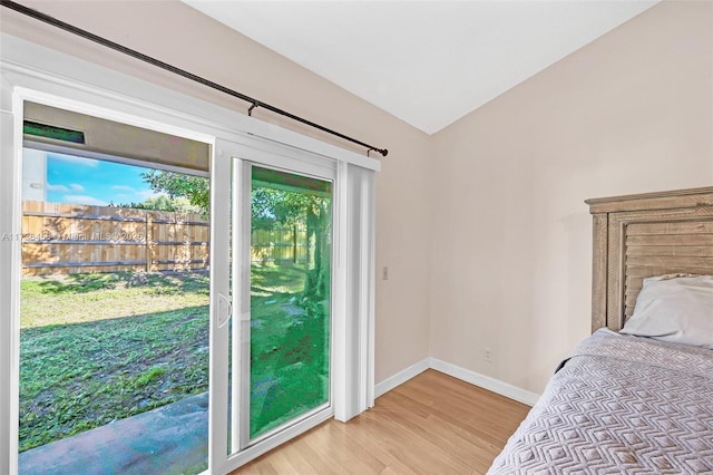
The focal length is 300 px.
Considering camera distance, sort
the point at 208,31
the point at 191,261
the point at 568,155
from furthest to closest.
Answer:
the point at 568,155, the point at 191,261, the point at 208,31

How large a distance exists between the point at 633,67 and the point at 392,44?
161 centimetres

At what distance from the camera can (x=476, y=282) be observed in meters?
2.72

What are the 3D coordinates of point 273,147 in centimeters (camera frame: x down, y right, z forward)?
(-54, -50, 181)

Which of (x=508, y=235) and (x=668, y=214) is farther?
(x=508, y=235)

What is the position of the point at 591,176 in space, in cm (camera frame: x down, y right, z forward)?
(-43, 167, 215)

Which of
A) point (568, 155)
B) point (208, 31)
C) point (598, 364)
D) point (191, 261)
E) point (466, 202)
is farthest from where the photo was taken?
point (466, 202)

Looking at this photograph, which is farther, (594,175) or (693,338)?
(594,175)

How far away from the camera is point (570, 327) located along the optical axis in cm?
222

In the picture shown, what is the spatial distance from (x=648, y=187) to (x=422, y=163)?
164cm

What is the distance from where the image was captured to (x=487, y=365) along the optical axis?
104 inches

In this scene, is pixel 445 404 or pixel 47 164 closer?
pixel 47 164

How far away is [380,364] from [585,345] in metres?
1.49

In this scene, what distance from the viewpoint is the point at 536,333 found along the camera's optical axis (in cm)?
239

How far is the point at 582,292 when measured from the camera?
2174 millimetres

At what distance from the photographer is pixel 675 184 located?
1.84 m

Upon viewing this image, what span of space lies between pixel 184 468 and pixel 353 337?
3.96 feet

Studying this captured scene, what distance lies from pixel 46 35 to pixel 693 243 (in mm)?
3165

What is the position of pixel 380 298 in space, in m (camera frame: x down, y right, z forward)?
(0.51, 0.20, 2.53)

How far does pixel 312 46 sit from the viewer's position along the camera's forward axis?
1.82m

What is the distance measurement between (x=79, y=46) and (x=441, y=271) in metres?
2.84

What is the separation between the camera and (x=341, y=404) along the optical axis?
2.15 metres

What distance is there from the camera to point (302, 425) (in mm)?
2014
